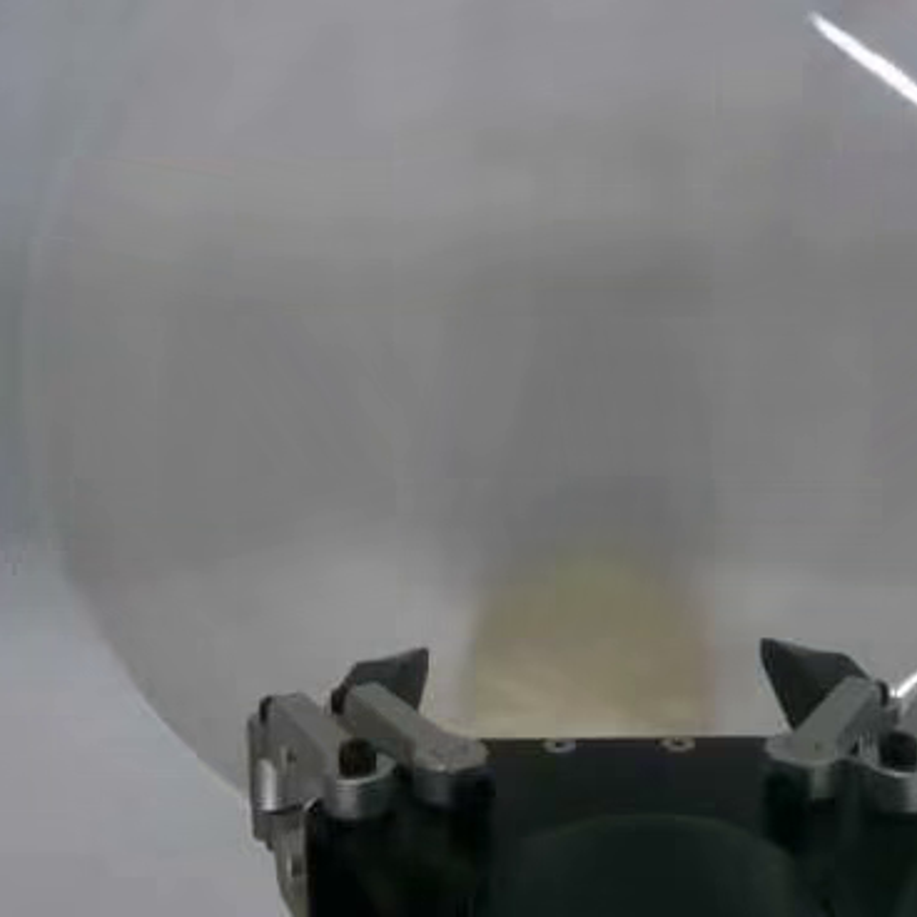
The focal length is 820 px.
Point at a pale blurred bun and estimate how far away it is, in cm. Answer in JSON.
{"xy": [594, 644], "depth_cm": 27.0}
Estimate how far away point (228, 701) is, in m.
0.256
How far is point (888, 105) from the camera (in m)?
0.260
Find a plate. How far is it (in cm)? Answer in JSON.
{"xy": [260, 325], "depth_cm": 25.1}
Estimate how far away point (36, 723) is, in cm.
25.4
